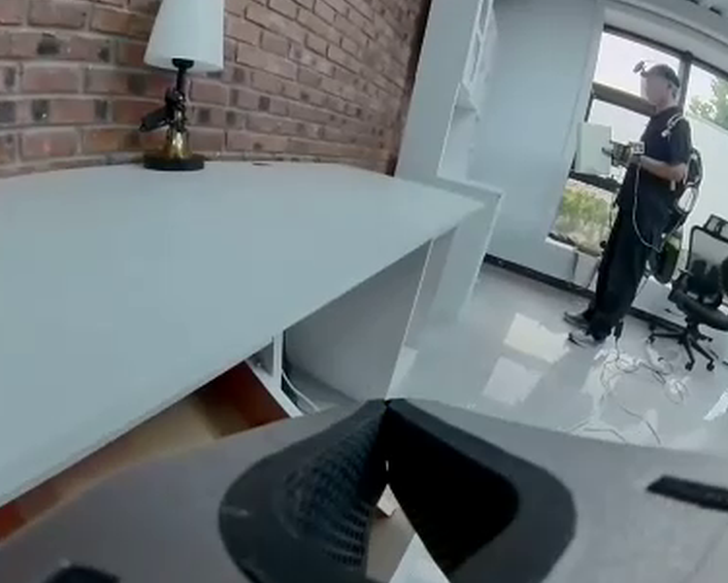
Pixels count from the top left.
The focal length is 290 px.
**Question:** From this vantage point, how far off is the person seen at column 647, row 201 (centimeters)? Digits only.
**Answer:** 126.8

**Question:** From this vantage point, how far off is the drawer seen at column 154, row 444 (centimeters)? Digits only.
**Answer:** 27.9

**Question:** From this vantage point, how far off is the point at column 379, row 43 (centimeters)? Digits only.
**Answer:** 105.1

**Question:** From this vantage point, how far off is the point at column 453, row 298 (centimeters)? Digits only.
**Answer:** 174.9

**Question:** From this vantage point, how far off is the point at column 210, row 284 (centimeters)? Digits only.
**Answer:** 20.8

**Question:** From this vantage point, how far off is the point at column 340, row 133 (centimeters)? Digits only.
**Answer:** 112.0

